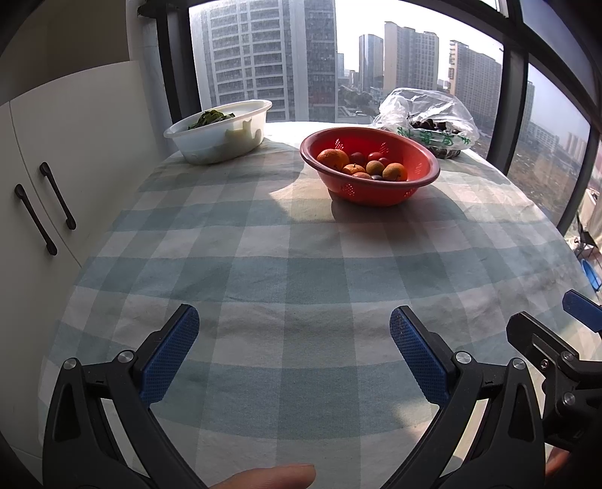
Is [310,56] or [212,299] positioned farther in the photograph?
[310,56]

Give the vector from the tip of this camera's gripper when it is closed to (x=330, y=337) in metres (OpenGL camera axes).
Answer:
(0.027, -0.038, -0.032)

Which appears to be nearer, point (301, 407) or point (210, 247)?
point (301, 407)

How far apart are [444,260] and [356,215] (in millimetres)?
117

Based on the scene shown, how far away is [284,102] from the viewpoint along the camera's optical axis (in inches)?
23.73

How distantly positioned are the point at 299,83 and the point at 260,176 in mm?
417

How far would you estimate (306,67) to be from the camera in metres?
0.526

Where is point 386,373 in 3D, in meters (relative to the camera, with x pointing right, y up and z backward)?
(0.066, -0.095, -0.137)

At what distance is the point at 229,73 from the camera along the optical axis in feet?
1.748

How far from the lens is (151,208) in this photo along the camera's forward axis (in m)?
0.310

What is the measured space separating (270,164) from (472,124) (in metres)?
0.488

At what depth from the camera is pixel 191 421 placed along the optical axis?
113 mm

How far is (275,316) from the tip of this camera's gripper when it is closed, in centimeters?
5.5

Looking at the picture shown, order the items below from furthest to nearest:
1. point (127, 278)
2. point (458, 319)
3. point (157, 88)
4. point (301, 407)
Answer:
point (157, 88) → point (127, 278) → point (458, 319) → point (301, 407)

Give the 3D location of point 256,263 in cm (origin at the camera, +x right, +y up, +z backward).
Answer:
(-3.5, -2.2, -21.9)

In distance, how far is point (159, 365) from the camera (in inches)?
2.51

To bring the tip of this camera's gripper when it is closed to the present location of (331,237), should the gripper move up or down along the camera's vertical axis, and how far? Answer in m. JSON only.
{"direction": "up", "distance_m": 0.039}

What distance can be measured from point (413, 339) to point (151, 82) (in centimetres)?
72.9

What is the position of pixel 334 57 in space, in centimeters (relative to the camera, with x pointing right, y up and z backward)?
(11.6, 52.1, -49.9)

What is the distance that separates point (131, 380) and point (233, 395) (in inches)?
4.10

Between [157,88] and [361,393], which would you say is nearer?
[361,393]

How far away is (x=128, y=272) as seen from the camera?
0.213 m

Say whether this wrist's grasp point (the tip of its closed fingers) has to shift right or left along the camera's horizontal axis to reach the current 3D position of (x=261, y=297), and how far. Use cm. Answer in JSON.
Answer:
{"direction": "left", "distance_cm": 2.7}

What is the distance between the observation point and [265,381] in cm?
14.0

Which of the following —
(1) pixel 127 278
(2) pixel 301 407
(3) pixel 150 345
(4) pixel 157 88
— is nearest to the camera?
(3) pixel 150 345

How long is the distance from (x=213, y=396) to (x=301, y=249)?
0.158 meters

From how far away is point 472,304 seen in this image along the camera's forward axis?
16.4 centimetres
